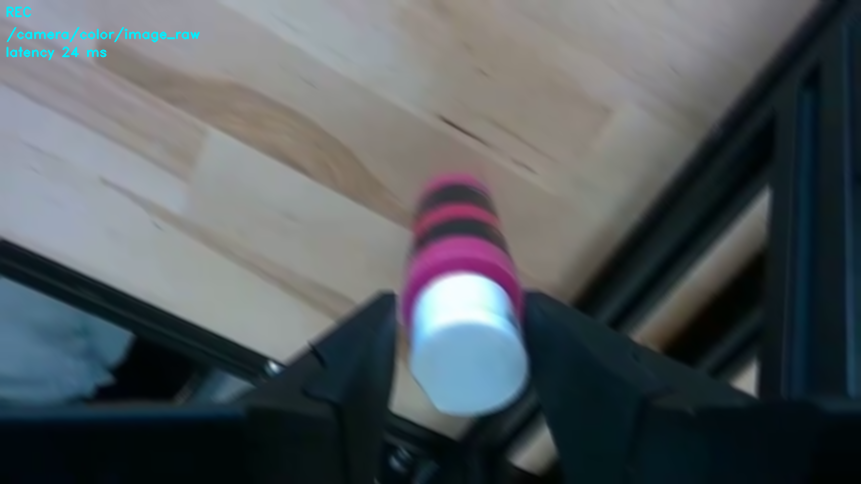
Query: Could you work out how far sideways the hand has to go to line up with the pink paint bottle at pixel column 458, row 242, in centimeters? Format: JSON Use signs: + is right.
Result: {"right_cm": -0.3}
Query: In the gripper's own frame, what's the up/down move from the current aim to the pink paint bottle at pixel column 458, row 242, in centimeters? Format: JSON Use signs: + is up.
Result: {"up_cm": 1.6}
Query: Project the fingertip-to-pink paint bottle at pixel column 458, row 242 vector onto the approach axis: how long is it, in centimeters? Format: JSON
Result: {"estimate_cm": 0.8}
